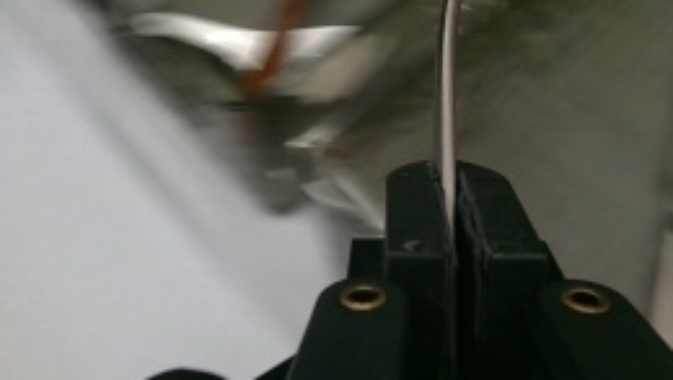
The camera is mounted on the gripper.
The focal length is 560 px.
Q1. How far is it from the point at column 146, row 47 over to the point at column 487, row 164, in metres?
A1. around 0.175 metres

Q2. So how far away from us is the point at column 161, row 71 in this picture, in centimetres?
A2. around 27.6 centimetres

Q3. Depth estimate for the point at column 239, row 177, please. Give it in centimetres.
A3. around 24.4 centimetres

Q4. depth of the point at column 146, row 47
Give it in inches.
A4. around 11.1 inches

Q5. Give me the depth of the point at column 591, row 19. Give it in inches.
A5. around 10.6 inches

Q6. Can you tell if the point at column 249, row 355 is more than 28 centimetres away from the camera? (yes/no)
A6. no

